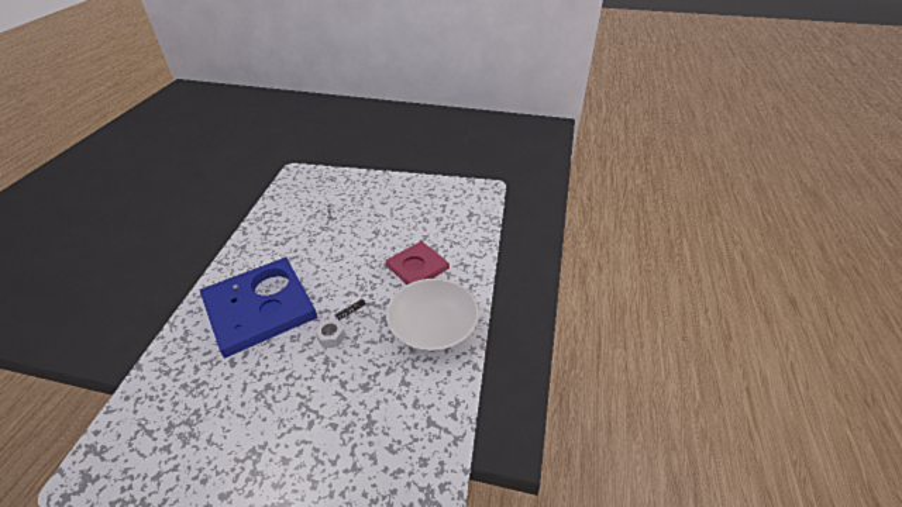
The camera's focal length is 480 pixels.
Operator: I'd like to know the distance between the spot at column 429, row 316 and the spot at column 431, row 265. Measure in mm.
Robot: Approx. 89 mm
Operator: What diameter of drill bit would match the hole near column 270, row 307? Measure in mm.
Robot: Approx. 29 mm
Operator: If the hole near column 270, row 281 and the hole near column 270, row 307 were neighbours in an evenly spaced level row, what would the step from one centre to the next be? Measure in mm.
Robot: Approx. 49 mm
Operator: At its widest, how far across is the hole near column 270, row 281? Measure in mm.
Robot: Approx. 52 mm
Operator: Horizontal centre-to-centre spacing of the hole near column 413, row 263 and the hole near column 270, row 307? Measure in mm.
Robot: Approx. 205 mm
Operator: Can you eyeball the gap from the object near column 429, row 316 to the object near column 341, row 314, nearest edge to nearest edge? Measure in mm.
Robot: Approx. 44 mm
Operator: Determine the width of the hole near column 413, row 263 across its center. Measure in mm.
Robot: Approx. 33 mm
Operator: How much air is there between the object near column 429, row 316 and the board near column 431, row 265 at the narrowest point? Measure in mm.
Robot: Approx. 16 mm
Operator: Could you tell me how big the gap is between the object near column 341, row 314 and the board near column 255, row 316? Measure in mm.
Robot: Approx. 23 mm
